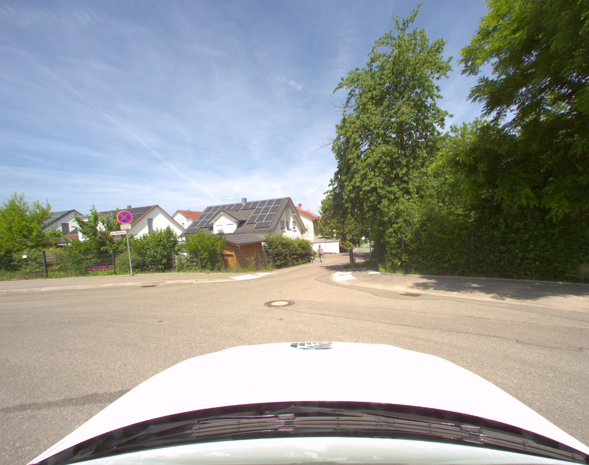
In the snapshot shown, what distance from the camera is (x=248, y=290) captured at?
874 centimetres

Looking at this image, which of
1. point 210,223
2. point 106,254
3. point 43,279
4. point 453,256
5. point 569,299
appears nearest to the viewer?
point 569,299

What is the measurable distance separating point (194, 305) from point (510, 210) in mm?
9546

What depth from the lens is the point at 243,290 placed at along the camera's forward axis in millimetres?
8677

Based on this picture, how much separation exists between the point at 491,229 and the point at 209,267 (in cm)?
1251

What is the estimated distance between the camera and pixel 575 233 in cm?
654

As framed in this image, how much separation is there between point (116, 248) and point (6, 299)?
6033mm

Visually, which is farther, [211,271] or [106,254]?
[106,254]

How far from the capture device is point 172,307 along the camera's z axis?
6.57 metres

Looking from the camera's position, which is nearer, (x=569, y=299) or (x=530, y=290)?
(x=569, y=299)

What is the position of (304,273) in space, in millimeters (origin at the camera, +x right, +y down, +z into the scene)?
(557, 2290, 14284)

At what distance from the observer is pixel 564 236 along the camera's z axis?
6.74 metres

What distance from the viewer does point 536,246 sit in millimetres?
7165

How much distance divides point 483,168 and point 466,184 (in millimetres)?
555

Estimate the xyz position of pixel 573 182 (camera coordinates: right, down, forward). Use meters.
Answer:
(7.13, -1.26, 6.28)

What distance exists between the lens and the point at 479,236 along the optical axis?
8280 mm

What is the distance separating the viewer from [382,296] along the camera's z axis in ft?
22.4

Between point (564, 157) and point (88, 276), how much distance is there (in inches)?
704

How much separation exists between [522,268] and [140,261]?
1594 centimetres

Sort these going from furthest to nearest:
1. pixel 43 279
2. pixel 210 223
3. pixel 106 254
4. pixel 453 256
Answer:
pixel 210 223
pixel 106 254
pixel 43 279
pixel 453 256

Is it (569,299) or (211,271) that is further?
(211,271)

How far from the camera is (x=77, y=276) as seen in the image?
12.0 metres

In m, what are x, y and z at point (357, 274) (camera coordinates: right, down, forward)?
(2.94, 1.94, 11.75)
